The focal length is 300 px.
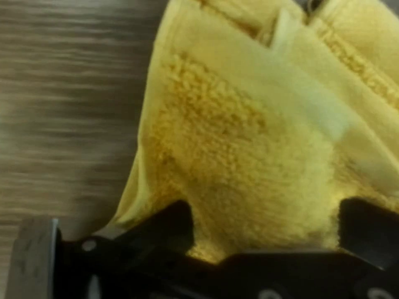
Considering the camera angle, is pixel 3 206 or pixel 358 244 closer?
pixel 358 244

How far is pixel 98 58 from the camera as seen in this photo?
0.408 ft

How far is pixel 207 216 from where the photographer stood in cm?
13.7

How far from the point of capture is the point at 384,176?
0.129 meters

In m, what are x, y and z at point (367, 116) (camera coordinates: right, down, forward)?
(0.069, -0.014, 0.125)

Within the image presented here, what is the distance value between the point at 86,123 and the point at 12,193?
5.1 cm

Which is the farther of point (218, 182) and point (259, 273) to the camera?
point (218, 182)

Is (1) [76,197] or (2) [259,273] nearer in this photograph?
(2) [259,273]

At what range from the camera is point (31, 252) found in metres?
0.088

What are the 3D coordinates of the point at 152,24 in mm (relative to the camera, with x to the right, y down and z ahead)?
(-18, -50, 122)

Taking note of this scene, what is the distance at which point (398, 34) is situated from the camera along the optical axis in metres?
0.121

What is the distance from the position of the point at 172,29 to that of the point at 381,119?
92 mm

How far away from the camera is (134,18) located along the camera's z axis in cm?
12.0

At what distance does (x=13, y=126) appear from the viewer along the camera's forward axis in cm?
13.2

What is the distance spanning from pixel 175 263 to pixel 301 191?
70 mm

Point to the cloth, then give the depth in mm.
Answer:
(251, 146), 129 mm

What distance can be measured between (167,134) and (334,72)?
0.073 m

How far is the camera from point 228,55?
123 millimetres
